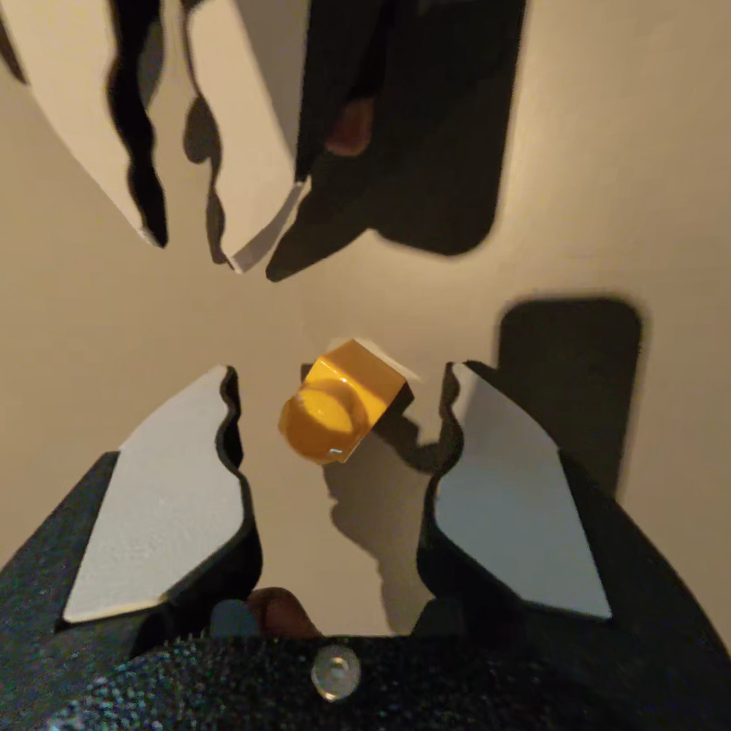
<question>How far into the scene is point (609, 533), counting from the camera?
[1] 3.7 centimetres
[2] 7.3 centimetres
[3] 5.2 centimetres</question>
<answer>[2] 7.3 centimetres</answer>
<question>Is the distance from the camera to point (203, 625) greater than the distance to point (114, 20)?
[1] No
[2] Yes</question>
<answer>[1] No</answer>
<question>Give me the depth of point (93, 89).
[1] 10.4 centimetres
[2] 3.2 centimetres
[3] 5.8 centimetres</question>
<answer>[1] 10.4 centimetres</answer>
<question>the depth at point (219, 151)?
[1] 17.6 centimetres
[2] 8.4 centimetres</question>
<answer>[1] 17.6 centimetres</answer>
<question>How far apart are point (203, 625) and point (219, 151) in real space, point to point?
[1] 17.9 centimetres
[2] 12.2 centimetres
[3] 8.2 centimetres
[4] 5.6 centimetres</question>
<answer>[1] 17.9 centimetres</answer>
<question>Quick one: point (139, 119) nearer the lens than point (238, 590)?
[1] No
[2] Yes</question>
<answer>[1] No</answer>
